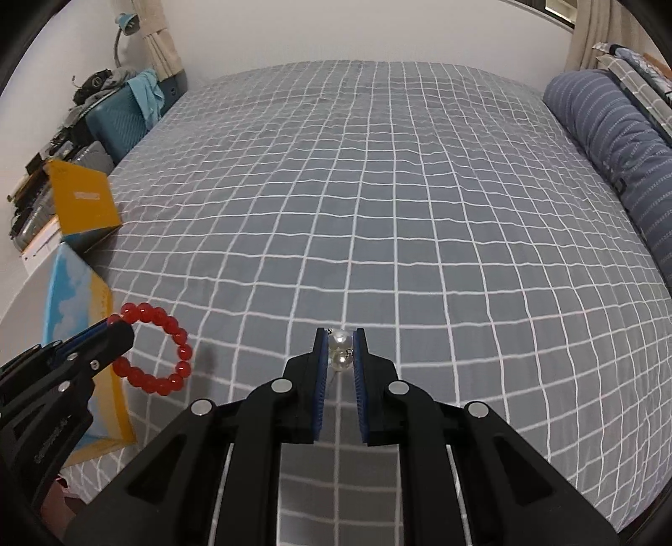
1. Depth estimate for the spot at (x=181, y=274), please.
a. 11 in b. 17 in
a. 11 in
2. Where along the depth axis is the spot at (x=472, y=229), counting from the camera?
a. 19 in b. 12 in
b. 12 in
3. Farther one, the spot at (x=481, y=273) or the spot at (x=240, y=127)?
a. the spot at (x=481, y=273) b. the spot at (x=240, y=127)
b. the spot at (x=240, y=127)
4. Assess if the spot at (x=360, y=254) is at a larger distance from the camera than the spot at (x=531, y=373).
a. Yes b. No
a. Yes
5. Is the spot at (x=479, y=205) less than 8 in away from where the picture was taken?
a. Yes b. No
b. No
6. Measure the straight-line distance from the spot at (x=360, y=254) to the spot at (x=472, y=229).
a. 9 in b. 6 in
b. 6 in
